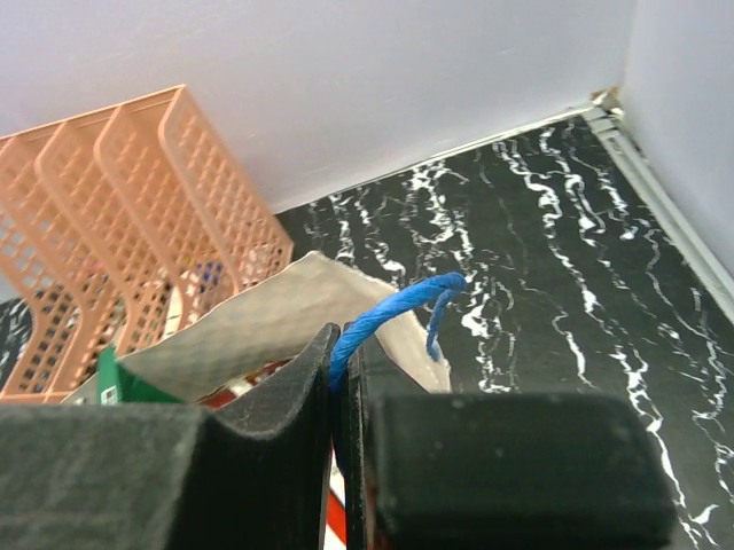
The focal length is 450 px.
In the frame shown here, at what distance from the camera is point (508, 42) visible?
59.4cm

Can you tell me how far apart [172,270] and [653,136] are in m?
0.636

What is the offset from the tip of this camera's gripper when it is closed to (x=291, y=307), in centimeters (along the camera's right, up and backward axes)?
(-4.0, -0.1, -13.4)

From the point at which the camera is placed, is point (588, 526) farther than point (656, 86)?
No

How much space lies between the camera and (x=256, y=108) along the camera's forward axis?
621 mm

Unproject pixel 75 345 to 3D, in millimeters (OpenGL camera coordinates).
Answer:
(-374, -84, -570)

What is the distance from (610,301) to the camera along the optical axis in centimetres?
48.0

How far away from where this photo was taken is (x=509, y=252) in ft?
1.819

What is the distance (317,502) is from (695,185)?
0.596 meters

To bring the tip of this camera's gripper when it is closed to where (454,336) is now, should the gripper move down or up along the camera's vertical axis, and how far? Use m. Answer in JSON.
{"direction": "down", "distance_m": 0.048}

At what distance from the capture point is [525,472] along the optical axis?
3.1 cm

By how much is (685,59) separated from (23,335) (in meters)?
1.021

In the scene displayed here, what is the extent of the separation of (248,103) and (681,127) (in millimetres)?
541

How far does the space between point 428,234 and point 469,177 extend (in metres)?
0.115

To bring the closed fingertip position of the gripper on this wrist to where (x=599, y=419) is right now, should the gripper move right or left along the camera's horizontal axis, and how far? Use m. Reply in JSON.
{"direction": "right", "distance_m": 0.025}

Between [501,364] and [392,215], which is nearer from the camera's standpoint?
[501,364]

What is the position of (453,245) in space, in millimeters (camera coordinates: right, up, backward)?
(111, 44, -587)

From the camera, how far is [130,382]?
26.2cm

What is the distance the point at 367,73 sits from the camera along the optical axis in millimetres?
603

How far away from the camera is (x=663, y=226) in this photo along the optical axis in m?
0.514

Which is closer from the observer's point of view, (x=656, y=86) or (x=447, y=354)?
(x=447, y=354)

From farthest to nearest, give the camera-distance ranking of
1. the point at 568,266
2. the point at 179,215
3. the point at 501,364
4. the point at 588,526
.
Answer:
the point at 179,215, the point at 568,266, the point at 501,364, the point at 588,526

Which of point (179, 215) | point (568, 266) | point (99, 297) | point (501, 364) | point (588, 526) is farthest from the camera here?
point (99, 297)

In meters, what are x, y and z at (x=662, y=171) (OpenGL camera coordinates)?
(0.376, 0.138, -0.570)

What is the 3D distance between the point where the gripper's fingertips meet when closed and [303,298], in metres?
0.136

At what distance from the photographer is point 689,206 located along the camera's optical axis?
52.6cm

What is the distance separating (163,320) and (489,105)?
1.821 ft
